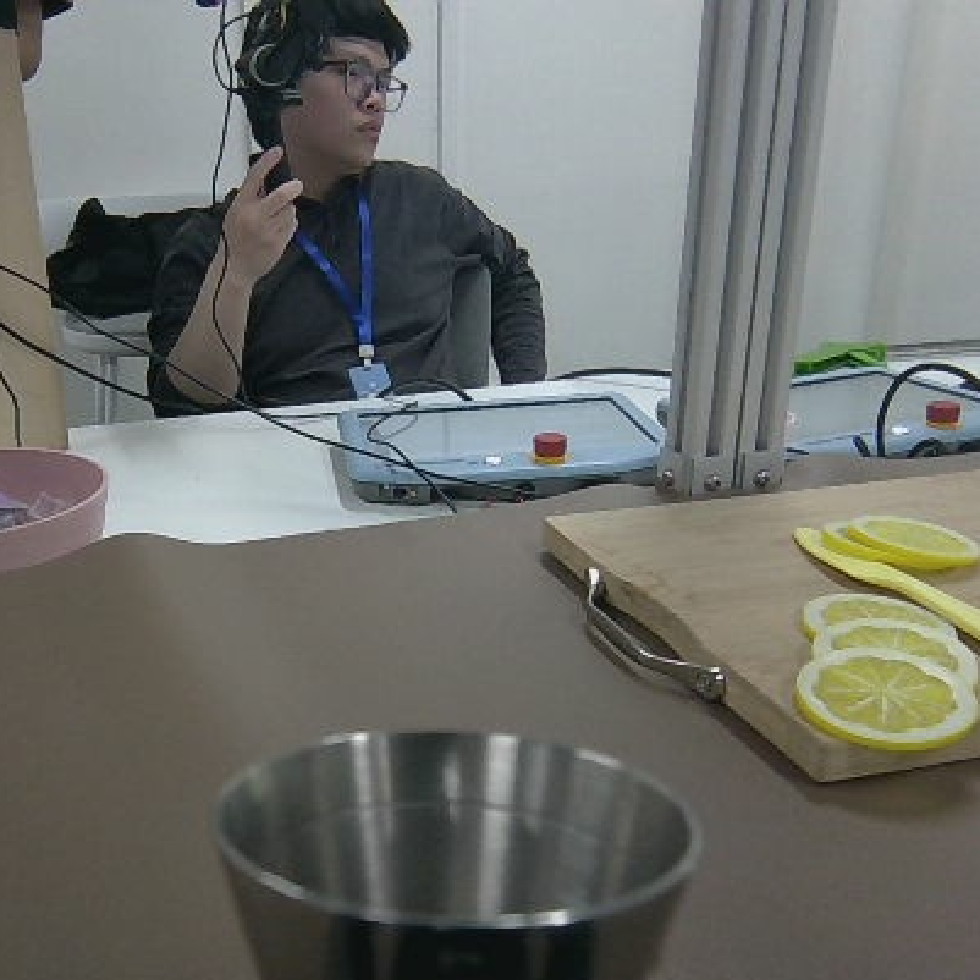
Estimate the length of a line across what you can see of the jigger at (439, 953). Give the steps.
Actual span ≈ 6.2 cm
Endpoints: (252, 953), (656, 953)
Span in the image = 656 - 252 = 404 px
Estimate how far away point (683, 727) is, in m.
0.43
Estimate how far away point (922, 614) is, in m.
0.47
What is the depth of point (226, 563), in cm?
59.4
